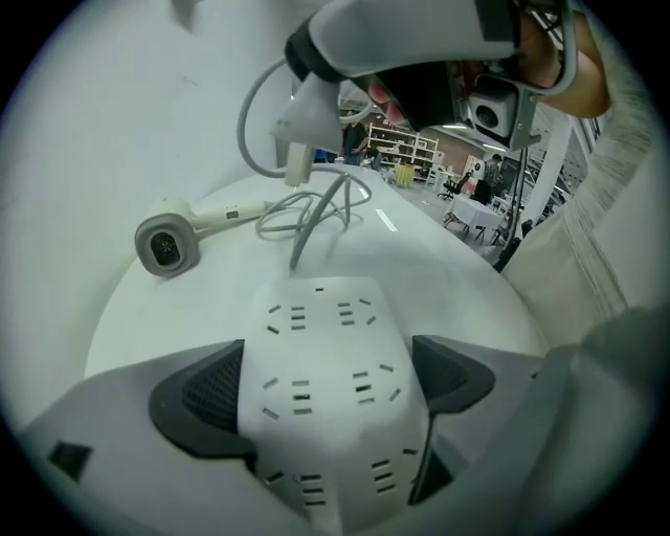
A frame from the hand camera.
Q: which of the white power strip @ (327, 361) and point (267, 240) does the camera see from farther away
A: point (267, 240)
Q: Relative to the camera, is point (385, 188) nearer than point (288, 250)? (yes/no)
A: no
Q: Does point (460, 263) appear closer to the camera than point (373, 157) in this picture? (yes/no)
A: yes
